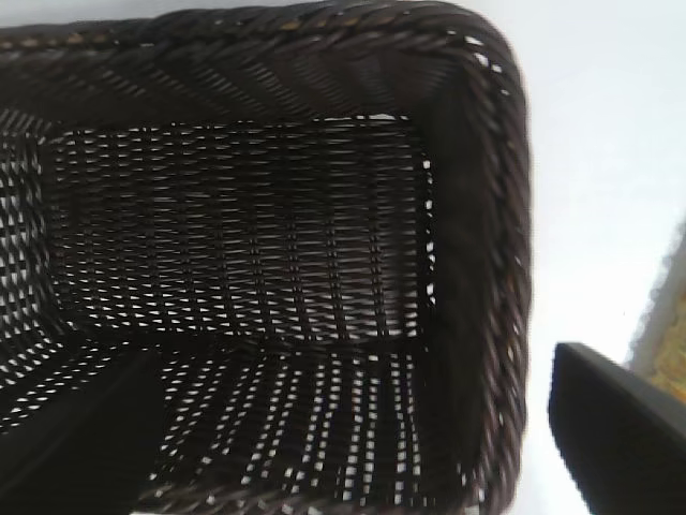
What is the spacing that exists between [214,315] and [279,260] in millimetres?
50

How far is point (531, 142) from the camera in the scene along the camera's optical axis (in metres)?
0.299

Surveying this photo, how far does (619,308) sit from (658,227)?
0.047 metres

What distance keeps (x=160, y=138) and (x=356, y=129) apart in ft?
0.372

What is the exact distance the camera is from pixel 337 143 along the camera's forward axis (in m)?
0.301

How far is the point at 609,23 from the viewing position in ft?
0.954

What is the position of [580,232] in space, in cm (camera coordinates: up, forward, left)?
(0.7, 29.8, -12.6)

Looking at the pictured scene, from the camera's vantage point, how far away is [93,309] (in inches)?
12.86

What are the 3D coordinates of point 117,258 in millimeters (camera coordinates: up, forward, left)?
(-7, 324, 134)

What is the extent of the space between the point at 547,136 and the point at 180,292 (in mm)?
223

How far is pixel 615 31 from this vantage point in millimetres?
291

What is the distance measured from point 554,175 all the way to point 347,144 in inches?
4.44

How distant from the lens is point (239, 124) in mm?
312

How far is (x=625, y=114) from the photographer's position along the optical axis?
29.2 centimetres

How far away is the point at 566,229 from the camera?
0.979ft

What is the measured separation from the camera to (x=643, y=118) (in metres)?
0.291

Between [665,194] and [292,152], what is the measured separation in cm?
20.0

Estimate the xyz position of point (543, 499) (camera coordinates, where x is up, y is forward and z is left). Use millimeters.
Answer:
(-142, 310, -110)
